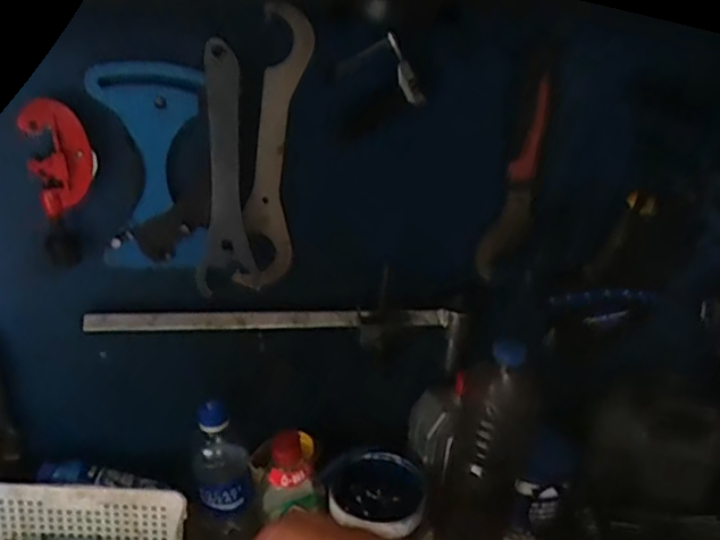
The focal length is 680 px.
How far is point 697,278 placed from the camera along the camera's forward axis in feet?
2.276

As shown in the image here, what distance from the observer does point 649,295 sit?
723 mm

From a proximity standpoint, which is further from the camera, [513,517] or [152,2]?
[513,517]

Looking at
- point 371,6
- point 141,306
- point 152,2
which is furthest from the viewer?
point 141,306

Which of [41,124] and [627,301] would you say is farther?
[627,301]

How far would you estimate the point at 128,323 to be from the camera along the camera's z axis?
664mm

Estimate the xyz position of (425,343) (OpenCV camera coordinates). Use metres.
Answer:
(0.070, 0.079, 0.726)

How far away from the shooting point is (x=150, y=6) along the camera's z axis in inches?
21.92

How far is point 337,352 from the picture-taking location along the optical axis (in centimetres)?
71.4

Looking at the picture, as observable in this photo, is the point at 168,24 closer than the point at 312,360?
Yes

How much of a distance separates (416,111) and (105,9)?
28.0 cm

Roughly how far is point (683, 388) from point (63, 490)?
66.0 cm

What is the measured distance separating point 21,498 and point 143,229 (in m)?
0.313

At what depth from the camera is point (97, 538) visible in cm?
70.7

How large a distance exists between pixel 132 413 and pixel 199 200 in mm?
267

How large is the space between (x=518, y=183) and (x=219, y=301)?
0.325m

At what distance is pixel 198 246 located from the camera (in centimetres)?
65.1

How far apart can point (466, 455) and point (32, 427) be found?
0.460 meters

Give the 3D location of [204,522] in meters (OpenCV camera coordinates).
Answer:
(-0.175, 0.286, 0.766)

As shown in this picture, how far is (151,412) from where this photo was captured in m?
0.741

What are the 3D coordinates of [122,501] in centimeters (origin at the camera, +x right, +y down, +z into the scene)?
(-24.4, 23.9, 69.5)

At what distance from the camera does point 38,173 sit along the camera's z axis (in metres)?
0.592

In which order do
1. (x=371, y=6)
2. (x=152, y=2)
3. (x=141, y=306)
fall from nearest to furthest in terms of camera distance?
(x=152, y=2), (x=371, y=6), (x=141, y=306)
